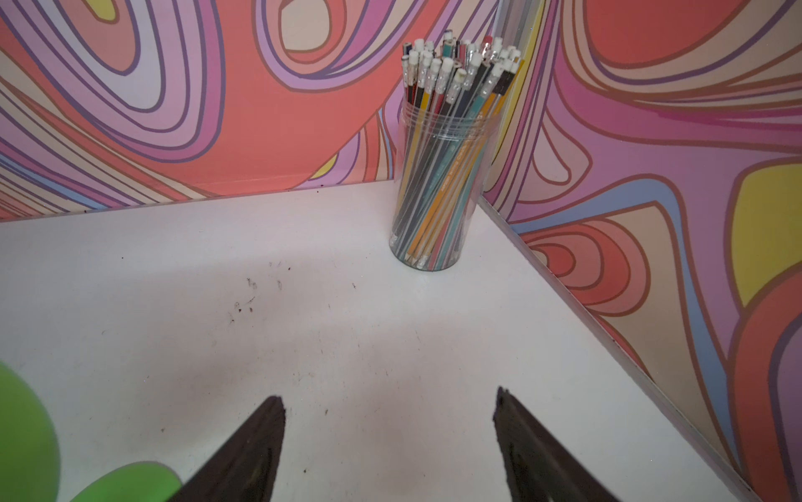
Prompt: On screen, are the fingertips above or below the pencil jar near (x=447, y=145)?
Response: In the frame, the fingertips are below the pencil jar near (x=447, y=145).

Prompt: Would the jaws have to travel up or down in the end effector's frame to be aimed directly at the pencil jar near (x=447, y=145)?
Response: Go up.

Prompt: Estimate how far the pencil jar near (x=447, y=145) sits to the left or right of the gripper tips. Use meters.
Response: Roughly 0.052m to the right.

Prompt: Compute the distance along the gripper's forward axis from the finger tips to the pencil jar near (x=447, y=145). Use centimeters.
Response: 16.9cm.

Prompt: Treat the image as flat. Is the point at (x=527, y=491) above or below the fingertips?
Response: The point at (x=527, y=491) appears below the fingertips in the image.

